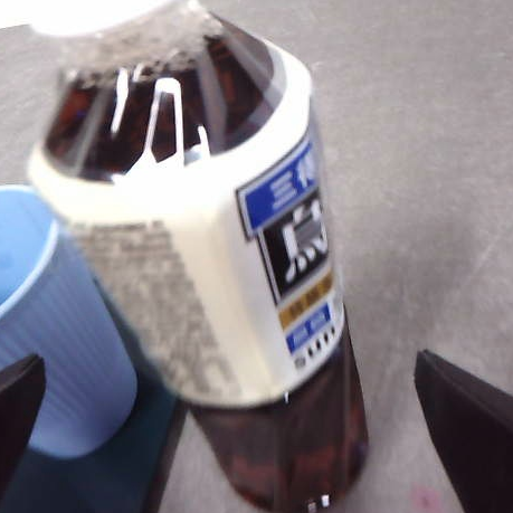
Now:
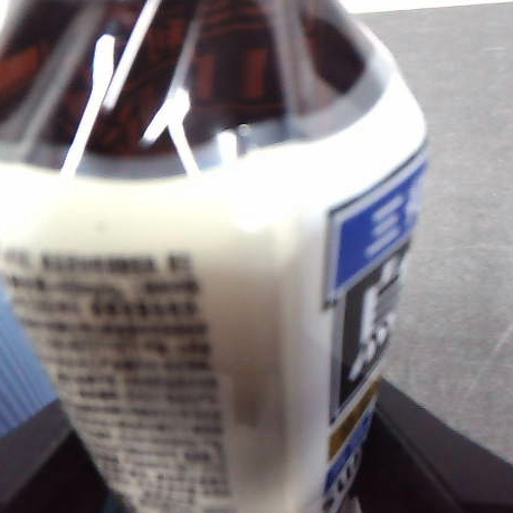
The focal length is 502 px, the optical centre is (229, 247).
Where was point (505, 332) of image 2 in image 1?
[485, 251]
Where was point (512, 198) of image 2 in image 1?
[494, 136]
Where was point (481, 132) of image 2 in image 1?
[467, 77]
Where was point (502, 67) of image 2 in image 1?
[488, 12]
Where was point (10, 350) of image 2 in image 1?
[84, 288]
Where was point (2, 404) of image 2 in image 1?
[83, 328]
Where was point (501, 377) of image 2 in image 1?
[481, 288]
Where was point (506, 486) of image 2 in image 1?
on the gripper
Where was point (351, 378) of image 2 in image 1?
on the gripper
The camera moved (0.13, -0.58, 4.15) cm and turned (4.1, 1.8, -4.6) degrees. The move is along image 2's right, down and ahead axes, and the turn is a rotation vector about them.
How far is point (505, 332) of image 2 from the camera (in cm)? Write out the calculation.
In image 1: (485, 251)
Lens distortion: small
With the camera's turn undone = (485, 251) rotated by (-4.1, -1.8, 4.6) degrees = (464, 306)
Disparity in x = 464 - 505 = -41 px
Pixels from centre = 464 - 229 = 235 px
Depth = (focal length * move right - pixels from centre * move ahead) / disparity = (502 * 0.13 - 235 * 4.15) / (-41) = (65.26 - 975.25) / (-41) = -909.99 / (-41) = 22.2 cm
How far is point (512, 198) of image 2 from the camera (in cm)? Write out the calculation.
In image 1: (494, 136)
Lens distortion: small
With the camera's turn undone = (494, 136) rotated by (-4.1, -1.8, 4.6) degrees = (478, 195)
Disparity in x = 478 - 512 = -34 px
Pixels from centre = 478 - 229 = 249 px
Depth = (focal length * move right - pixels from centre * move ahead) / disparity = (502 * 0.13 - 249 * 4.15) / (-34) = (65.26 - 1033.35) / (-34) = -968.09 / (-34) = 28.5 cm
